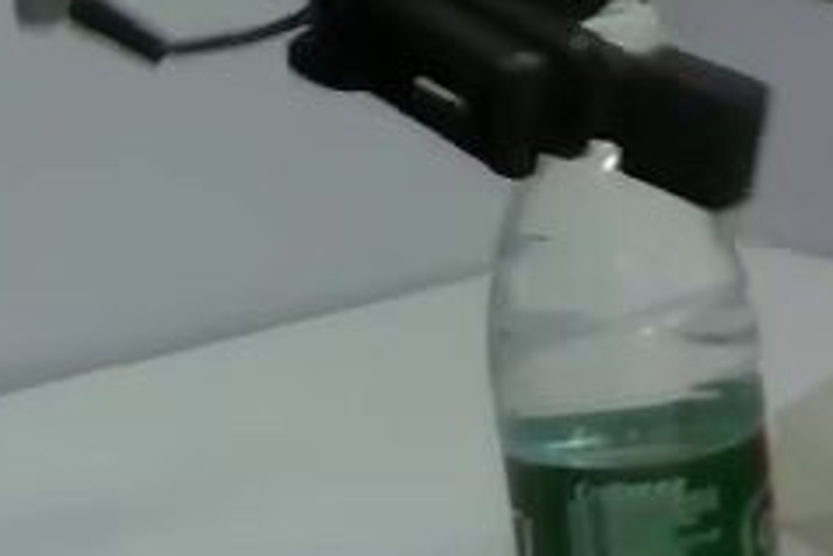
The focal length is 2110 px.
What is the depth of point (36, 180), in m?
0.946
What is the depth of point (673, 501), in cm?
46.3
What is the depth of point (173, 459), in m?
0.809
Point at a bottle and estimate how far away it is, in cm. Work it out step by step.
Pixel: (628, 393)
Opposite edges: (508, 482), (766, 458)
Span in pixels = √((766 − 508)² + (482 − 458)²) = 259 px
Actual span ≈ 5.6 cm
Distance from the camera = focal length × actual span ÷ span in pixels = 2110 × 5.6 ÷ 259 = 45.6 cm
